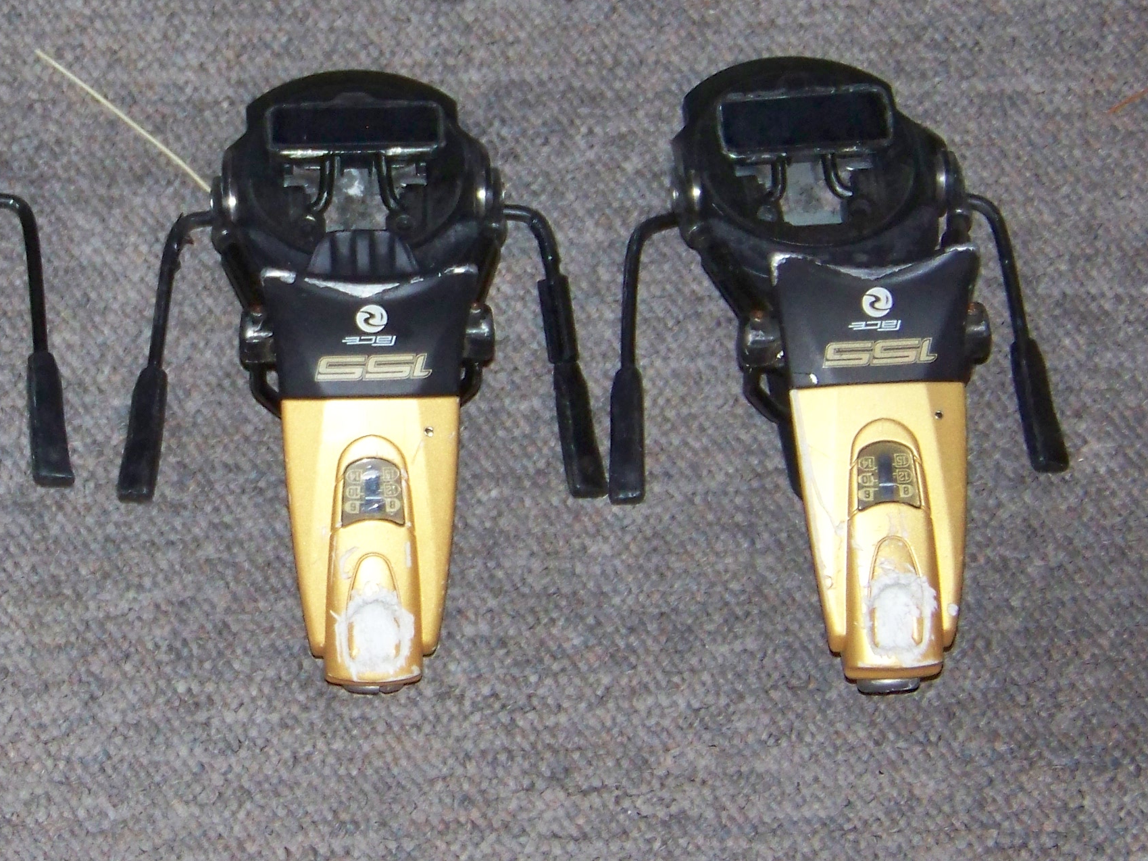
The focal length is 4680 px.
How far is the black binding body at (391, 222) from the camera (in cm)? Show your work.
Opposite edges: (117, 476), (605, 476)
True span ≈ 14.6 cm
Span in the image = 605 - 117 = 488 px
Distance from the camera = focal length · true span / span in the image = 4680 · 14.6 / 488 = 140.0 cm
